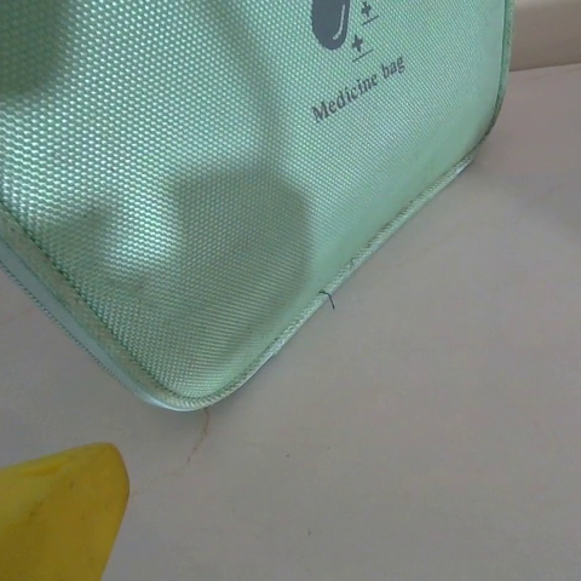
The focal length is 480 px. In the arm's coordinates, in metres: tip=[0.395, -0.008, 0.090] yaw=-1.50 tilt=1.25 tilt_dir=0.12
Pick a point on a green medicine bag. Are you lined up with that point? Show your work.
Green medicine bag: pixel (208, 182)
Spot straight below the gripper: (393, 579)
Error right in the picture: about -0.047 m
Error up in the picture: about 0.091 m
Picture right, in the arm's axes = (cos(yaw), sin(yaw)) = (cos(-1.50), sin(-1.50)) = (0.071, -0.997)
Picture up, in the arm's axes = (-sin(yaw), cos(yaw)) = (0.997, 0.071)
Move = error right * picture right + error up * picture up = -0.047 * (0.071, -0.997) + 0.091 * (0.997, 0.071) = (0.087, 0.053) m
Goal = tip + move = (0.395, -0.008) + (0.087, 0.053) = (0.482, 0.045) m
Length of the move = sqrt(0.087^2 + 0.053^2) = 0.102 m
Lined up (within 0.02 m)? 0.102 >= 0.02, so no
